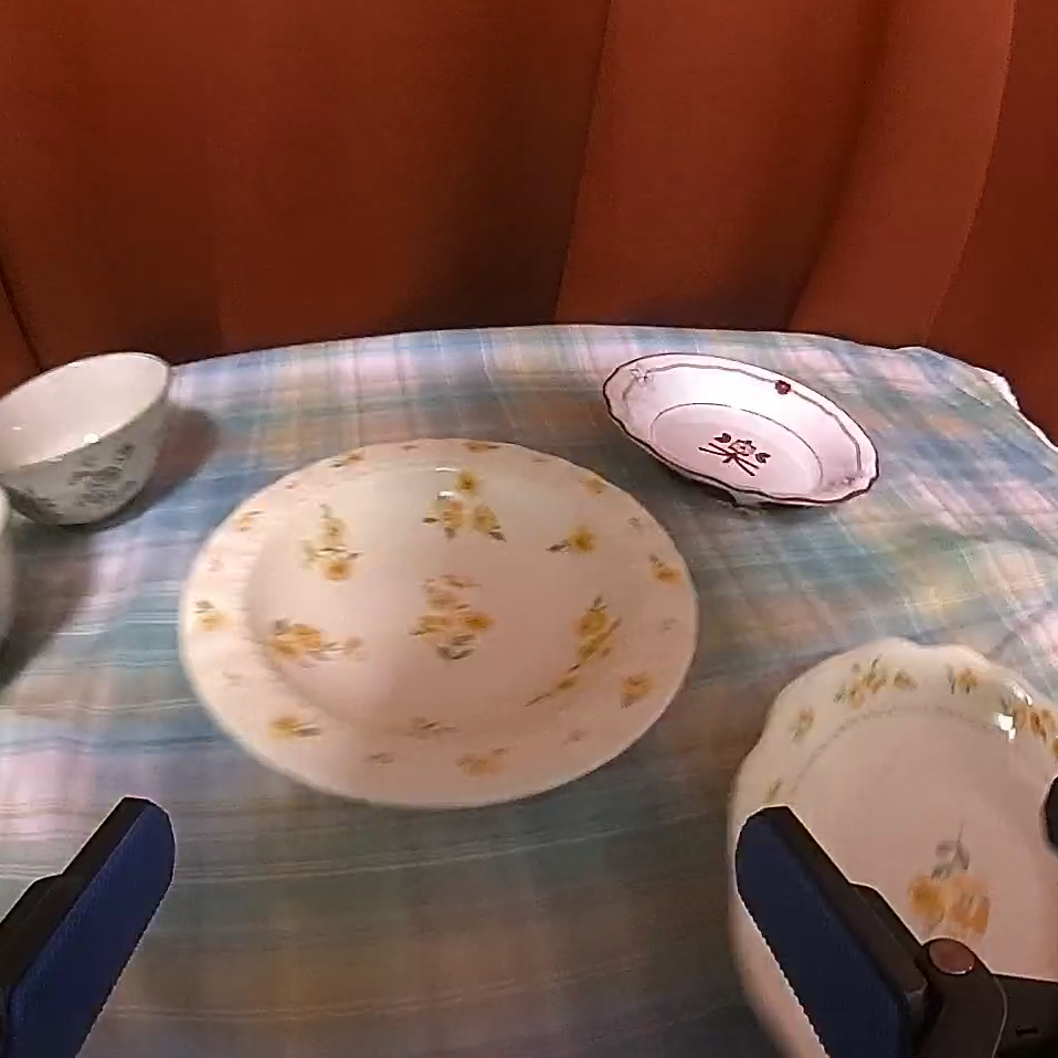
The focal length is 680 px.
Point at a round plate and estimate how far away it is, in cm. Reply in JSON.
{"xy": [416, 622], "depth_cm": 28.9}
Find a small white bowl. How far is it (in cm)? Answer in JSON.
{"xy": [91, 457], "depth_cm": 28.7}
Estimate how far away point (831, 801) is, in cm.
22.0
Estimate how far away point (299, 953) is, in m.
0.194
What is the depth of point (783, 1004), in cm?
14.8
